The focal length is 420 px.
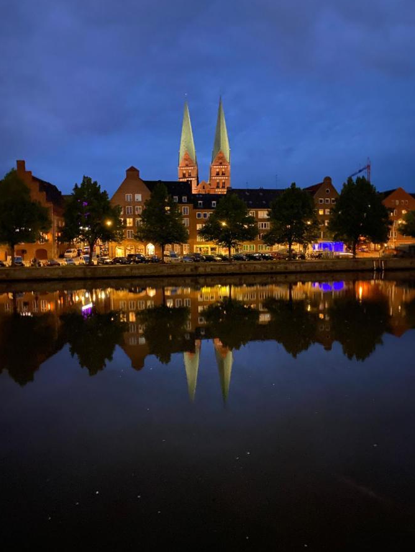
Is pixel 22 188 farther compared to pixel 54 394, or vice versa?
pixel 22 188

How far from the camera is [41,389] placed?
15.4 meters

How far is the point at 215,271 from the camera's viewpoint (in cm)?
6788

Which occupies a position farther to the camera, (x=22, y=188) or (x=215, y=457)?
(x=22, y=188)

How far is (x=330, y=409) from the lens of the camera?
13.0 m

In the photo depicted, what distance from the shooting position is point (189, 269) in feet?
219

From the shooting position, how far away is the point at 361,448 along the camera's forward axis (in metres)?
10.4

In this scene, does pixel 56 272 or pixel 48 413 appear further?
pixel 56 272

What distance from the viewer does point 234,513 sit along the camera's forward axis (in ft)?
26.6

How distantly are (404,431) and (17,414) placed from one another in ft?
37.1

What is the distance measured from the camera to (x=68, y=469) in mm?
9748

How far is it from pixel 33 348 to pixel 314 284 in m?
39.0

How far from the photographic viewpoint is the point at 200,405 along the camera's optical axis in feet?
44.1

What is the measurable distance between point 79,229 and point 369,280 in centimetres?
4577

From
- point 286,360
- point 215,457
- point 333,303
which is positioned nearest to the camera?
point 215,457

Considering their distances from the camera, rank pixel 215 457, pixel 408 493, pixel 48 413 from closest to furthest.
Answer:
pixel 408 493 → pixel 215 457 → pixel 48 413

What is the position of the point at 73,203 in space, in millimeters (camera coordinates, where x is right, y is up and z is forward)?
(-22153, 11976, 69859)

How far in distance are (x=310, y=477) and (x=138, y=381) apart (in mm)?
8432

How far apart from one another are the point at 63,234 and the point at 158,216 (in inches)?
660

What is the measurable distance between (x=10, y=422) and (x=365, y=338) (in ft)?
57.7

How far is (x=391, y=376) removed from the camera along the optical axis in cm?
1611

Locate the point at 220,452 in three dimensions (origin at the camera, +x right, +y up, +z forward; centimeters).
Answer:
(31, -434, 1037)

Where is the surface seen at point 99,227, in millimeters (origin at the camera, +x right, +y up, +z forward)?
(-18067, 8127, 70362)
